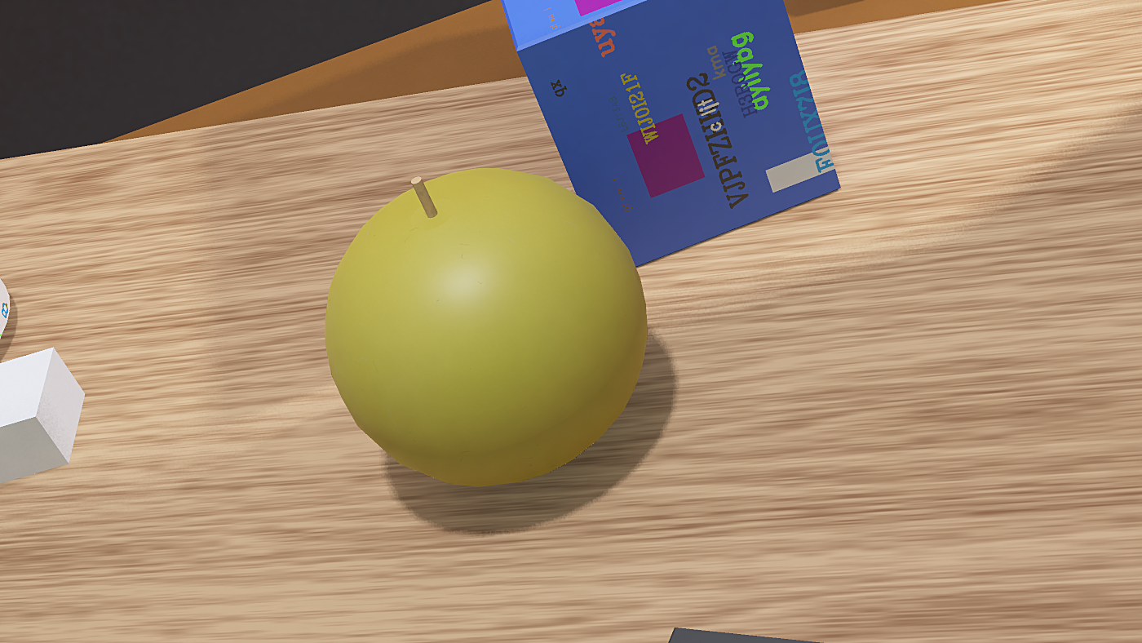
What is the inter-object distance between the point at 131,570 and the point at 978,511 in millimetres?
217

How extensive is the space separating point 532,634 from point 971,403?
0.371ft

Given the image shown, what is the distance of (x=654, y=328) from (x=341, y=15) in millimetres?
1686

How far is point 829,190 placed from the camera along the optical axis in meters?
0.516

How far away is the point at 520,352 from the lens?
42.7cm

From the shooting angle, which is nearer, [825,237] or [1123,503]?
[1123,503]

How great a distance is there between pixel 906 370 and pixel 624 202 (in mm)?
92

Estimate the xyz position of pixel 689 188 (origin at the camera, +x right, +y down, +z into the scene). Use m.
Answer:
(0.031, -0.035, 0.507)

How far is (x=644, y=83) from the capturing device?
48.6 centimetres

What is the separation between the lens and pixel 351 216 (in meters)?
0.585

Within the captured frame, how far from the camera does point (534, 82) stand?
480 mm

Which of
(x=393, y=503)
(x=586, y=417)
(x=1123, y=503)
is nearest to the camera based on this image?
(x=1123, y=503)

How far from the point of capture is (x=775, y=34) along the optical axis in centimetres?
48.4

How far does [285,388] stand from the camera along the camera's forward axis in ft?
1.746

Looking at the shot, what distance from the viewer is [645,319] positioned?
0.458 m

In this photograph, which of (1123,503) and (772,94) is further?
(772,94)

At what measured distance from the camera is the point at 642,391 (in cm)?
48.3

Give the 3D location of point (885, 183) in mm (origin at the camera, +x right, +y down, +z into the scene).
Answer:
(83, -37, 512)

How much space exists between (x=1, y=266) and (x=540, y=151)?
18.8 cm

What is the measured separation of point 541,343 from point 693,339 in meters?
0.074

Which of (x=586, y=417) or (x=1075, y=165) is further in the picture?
(x=1075, y=165)

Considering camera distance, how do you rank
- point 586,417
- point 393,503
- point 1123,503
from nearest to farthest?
point 1123,503 → point 586,417 → point 393,503

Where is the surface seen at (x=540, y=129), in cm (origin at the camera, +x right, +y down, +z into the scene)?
(-0.9, -5.8, 58.7)
